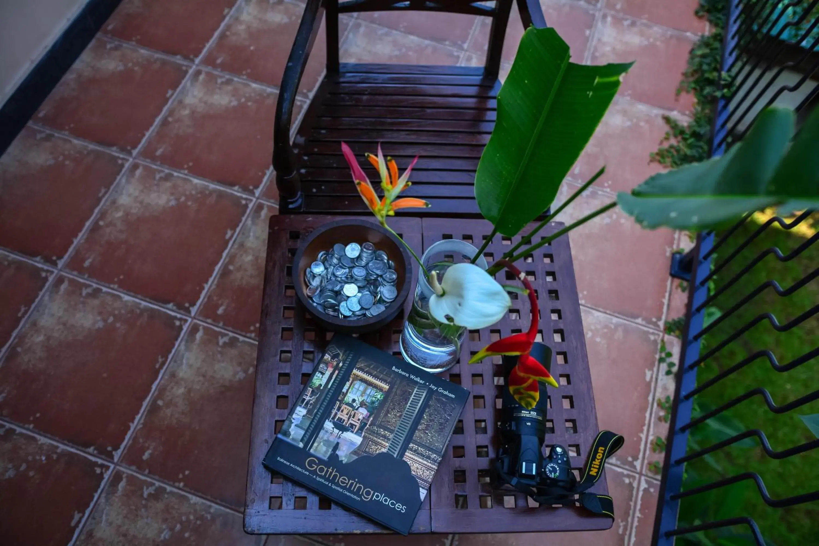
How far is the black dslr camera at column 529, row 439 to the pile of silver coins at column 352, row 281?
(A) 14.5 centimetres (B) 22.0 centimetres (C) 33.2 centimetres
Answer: (C) 33.2 centimetres
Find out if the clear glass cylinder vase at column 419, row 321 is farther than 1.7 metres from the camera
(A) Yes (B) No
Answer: (B) No
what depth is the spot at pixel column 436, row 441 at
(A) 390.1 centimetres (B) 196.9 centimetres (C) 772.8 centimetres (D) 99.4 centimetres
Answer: (D) 99.4 centimetres
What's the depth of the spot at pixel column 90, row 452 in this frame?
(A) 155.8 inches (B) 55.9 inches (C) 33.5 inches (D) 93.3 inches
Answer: (B) 55.9 inches
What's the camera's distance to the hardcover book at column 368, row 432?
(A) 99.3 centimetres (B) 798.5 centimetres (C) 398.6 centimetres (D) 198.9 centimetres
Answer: (A) 99.3 centimetres
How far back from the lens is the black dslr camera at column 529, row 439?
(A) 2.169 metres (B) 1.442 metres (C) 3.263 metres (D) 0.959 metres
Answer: (D) 0.959 metres
